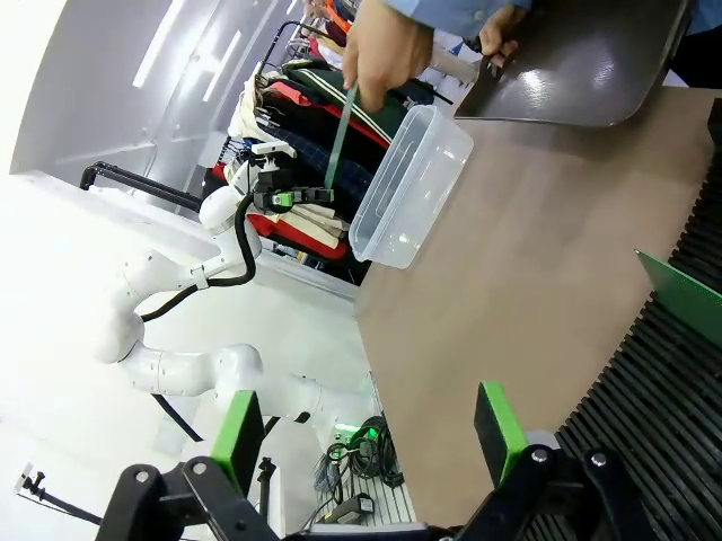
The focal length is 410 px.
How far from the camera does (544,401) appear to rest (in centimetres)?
36.0

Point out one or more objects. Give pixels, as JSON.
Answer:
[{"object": "held PCB", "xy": [337, 130]}]

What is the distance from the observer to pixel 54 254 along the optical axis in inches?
66.02

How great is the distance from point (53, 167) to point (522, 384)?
9.194 ft

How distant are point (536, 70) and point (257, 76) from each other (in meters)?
1.712

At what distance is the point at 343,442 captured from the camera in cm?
95.2

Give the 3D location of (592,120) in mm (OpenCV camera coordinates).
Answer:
(218, -150, 322)

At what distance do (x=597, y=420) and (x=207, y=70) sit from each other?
200.41 inches

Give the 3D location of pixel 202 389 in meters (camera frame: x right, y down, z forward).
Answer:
(-0.382, 0.265, 0.908)

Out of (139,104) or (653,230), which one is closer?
(653,230)

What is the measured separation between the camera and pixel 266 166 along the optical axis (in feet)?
2.679

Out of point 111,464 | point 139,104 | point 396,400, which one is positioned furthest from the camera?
point 139,104

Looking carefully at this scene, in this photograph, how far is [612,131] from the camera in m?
0.389

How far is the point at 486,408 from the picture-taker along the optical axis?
12.6 cm

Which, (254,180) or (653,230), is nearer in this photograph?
(653,230)

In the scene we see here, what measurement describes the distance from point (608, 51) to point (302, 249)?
1.957 m

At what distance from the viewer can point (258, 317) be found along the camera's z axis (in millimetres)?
2053

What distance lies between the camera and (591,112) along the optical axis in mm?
330
